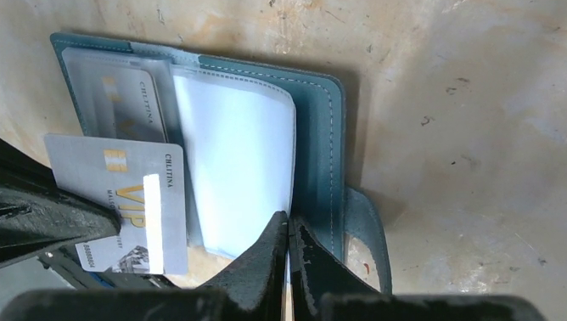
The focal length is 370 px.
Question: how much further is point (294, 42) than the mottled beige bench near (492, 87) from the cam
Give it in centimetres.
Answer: 2.7 cm

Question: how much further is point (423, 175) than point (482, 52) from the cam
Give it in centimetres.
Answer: 2.4 cm

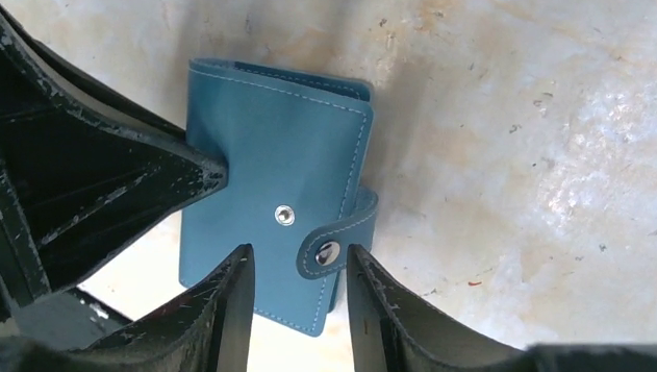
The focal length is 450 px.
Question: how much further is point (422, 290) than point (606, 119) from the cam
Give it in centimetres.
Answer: 4.0 cm

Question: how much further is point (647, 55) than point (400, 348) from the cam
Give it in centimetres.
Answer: 7.5 cm

